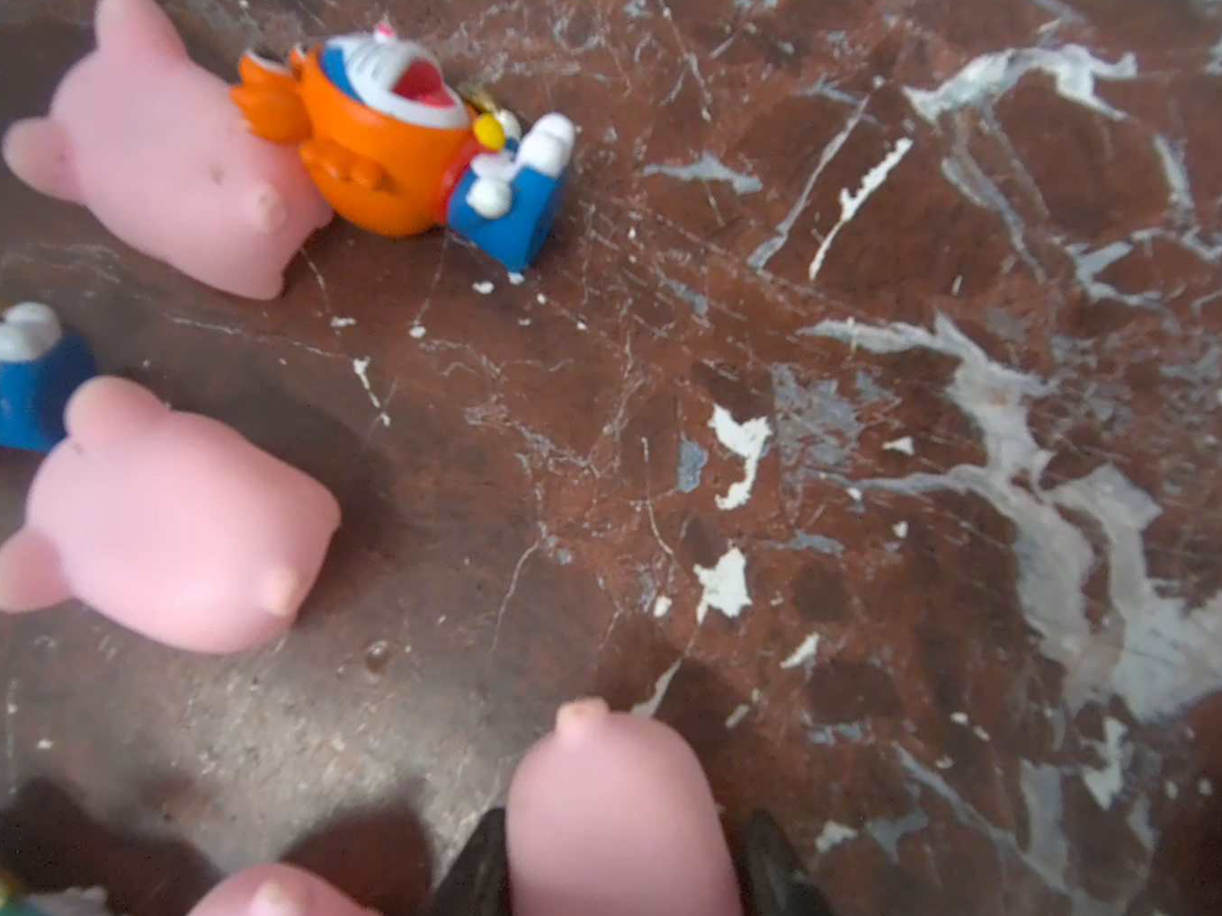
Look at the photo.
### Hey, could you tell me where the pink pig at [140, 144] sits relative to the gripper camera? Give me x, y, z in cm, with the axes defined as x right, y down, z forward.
(-7.4, -5.1, 9.5)

